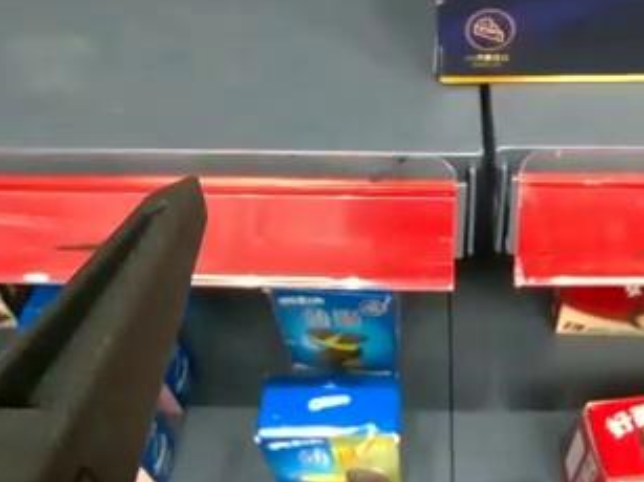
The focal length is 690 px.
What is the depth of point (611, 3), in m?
0.22
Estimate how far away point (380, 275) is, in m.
0.24
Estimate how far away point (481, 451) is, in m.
0.57
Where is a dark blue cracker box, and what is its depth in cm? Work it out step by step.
Location: (330, 415)
Edges: (256, 440), (399, 436)
Size in the image = sqrt((399 - 256)**2 + (440 - 436)**2) = 143 px
Physical size ~ 9.7 cm
Depth = focal length * physical size / size in the image = 690 * 9.7 / 143 = 46.8 cm
